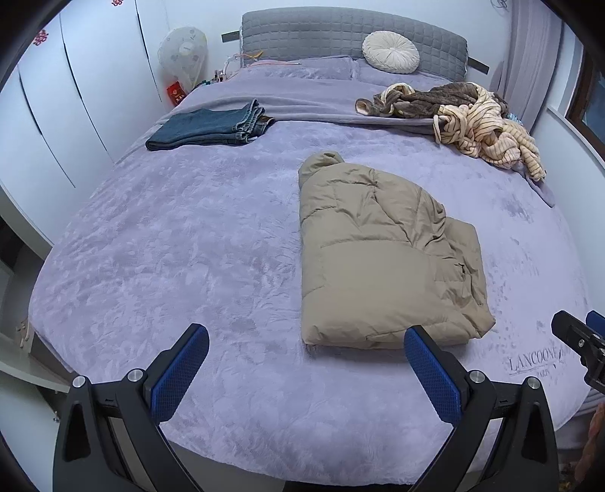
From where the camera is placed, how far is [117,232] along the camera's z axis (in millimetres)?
453

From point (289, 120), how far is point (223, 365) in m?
0.776

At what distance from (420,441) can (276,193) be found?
52.8 cm

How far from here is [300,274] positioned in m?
0.401

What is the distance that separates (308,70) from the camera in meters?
1.084

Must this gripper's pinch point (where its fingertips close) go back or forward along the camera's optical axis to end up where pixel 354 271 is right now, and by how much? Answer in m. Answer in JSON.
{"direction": "forward", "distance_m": 0.154}

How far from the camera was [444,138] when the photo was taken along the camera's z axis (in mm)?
637

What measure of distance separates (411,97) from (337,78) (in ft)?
2.281

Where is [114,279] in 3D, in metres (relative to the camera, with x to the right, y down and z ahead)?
(-0.415, 0.047, 0.382)

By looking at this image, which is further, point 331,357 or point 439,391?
point 331,357

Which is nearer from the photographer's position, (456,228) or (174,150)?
(456,228)

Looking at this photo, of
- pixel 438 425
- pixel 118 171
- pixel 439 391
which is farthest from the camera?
pixel 118 171

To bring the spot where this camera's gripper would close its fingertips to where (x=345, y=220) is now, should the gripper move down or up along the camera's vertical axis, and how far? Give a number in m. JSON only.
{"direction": "up", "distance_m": 0.089}

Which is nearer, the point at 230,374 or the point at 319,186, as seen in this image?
the point at 230,374

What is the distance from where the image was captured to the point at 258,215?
46.4 centimetres

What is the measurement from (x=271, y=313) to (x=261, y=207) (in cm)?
22.8

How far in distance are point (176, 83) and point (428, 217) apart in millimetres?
2401

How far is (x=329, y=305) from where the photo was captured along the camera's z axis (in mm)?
274

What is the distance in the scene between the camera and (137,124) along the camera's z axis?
1349 millimetres

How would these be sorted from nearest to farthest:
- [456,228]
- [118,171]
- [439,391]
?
1. [439,391]
2. [456,228]
3. [118,171]

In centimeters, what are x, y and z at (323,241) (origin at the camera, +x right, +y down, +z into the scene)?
(2.6, -2.4, 32.4)

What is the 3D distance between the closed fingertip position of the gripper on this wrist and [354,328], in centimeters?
14.5

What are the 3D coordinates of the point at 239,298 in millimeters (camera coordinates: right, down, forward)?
(-109, 67, 372)

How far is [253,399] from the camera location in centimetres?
27.6

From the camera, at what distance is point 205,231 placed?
0.453 m

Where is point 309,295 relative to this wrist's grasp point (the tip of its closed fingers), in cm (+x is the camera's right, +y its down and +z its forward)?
(0.7, 1.4, 17.2)

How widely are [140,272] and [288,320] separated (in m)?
0.328
